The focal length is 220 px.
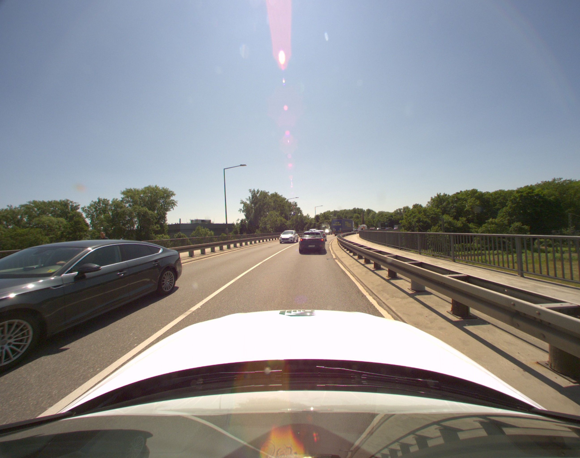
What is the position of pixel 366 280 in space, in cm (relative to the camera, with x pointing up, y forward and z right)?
(-142, 598, 200)

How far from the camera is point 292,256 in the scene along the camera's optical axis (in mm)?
12234

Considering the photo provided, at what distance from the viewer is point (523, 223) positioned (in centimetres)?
6733

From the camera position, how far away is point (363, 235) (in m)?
24.8

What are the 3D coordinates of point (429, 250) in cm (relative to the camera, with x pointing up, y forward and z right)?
(-94, 909, 567)

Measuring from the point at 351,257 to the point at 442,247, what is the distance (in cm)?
379

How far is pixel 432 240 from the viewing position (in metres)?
8.77

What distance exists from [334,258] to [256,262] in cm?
389

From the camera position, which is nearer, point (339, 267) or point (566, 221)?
point (339, 267)

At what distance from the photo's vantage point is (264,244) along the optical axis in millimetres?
24001

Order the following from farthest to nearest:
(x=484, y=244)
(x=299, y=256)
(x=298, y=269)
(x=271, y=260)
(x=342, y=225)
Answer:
1. (x=342, y=225)
2. (x=299, y=256)
3. (x=271, y=260)
4. (x=298, y=269)
5. (x=484, y=244)

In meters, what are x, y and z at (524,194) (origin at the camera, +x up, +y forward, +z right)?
(11.58, 76.42, 81.23)

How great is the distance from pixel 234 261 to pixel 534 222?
108 metres

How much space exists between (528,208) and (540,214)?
369cm

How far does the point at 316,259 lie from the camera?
11.2 m

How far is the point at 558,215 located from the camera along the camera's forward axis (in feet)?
243

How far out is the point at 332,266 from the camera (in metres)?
8.77

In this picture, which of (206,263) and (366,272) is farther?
(206,263)

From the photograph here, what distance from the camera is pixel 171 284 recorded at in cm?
542

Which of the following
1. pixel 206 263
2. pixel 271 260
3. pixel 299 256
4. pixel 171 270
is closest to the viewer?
pixel 171 270

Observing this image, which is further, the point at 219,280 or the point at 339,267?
the point at 339,267

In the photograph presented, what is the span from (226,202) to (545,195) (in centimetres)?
10777

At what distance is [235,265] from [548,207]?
112m
